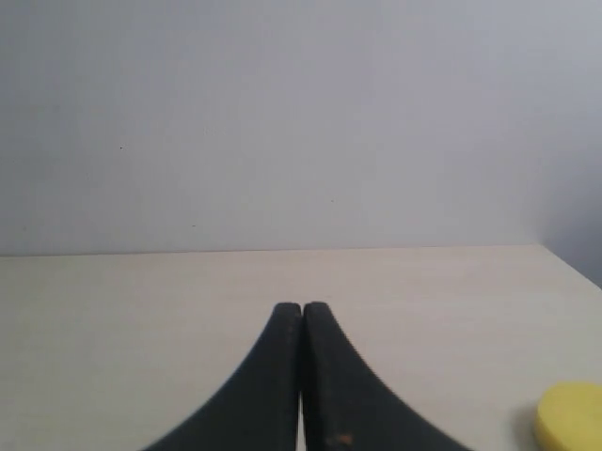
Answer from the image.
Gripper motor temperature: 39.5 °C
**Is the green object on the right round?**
It's rounded, but yellow, not green.

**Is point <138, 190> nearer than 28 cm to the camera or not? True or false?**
False.

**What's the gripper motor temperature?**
39.5 °C

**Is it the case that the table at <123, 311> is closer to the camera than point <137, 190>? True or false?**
True.

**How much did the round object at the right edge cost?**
The photo can't show what it cost.

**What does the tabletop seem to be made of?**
Possibly wood or laminate.

